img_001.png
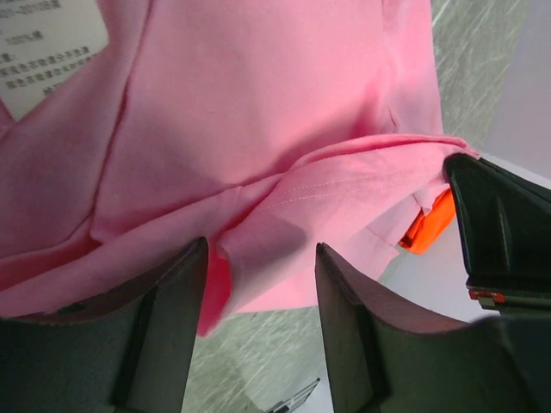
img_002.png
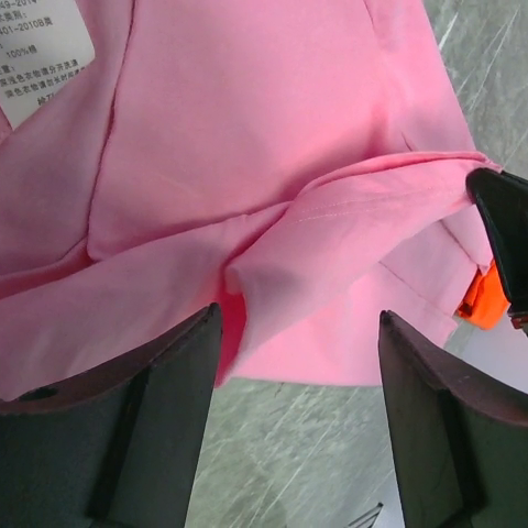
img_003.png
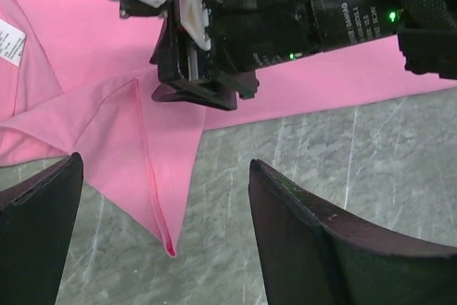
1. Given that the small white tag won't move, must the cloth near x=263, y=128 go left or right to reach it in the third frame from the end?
Left
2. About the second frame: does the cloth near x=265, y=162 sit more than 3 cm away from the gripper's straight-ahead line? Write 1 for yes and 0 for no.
0
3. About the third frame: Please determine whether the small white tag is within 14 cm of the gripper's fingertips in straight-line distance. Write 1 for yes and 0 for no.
0
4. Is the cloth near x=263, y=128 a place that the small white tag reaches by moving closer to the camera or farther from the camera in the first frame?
Farther
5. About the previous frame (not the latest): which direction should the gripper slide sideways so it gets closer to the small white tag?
Left
